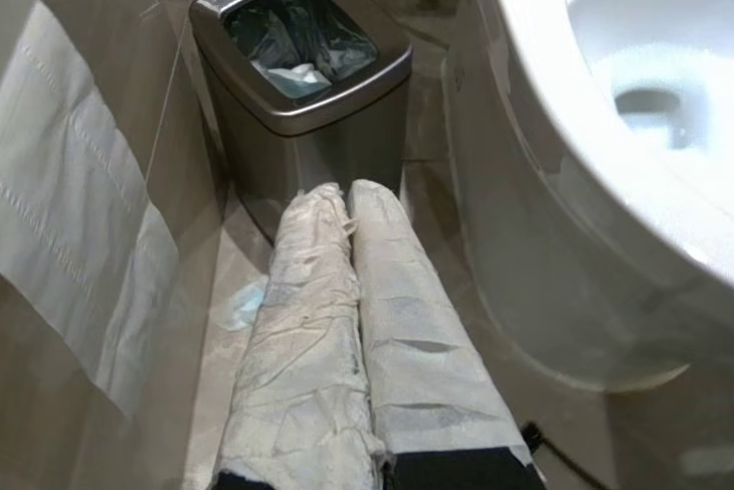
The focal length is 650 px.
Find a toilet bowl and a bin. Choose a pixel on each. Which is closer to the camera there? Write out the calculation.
Toilet bowl: at (685, 76), depth ≈ 64.7 cm
Bin: at (305, 49), depth ≈ 81.6 cm
Comparison: 64.7 < 81.6
Closer to the camera: toilet bowl
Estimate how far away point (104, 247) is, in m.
0.292
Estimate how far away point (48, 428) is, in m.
0.445
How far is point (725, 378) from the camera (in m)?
0.739
